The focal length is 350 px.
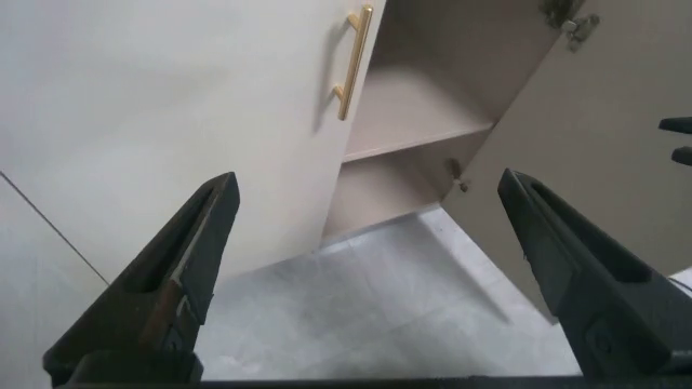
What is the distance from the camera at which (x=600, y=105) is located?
0.579 metres

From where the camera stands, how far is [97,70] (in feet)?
1.048

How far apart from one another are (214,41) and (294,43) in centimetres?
8.7

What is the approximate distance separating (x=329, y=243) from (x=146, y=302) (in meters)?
0.857

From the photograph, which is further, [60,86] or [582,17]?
[582,17]

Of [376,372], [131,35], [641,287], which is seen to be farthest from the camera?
[376,372]

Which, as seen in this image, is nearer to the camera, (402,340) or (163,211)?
(163,211)

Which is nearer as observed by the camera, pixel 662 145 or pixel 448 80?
pixel 662 145

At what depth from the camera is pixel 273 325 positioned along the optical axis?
800 mm

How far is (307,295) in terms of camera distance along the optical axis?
0.851 m

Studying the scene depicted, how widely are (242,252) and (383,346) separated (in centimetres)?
40.4

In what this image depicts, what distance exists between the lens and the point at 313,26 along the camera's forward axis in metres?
0.383

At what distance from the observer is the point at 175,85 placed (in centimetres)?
36.7

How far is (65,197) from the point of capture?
1.337ft

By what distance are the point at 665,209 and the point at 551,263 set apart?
2.109ft

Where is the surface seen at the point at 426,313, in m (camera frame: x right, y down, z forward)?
(0.209, 0.296, 0.905)

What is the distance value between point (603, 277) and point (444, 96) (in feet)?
2.507

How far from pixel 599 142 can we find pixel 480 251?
0.504 m

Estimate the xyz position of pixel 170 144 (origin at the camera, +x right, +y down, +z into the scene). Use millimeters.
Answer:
(-211, -66, 422)

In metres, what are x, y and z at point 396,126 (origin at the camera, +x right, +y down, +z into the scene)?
(0.099, -0.140, 0.681)

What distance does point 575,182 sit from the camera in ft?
2.195

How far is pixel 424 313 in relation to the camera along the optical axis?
903mm

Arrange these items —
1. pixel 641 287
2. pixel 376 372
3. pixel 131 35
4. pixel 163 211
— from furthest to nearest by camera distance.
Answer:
1. pixel 376 372
2. pixel 163 211
3. pixel 131 35
4. pixel 641 287
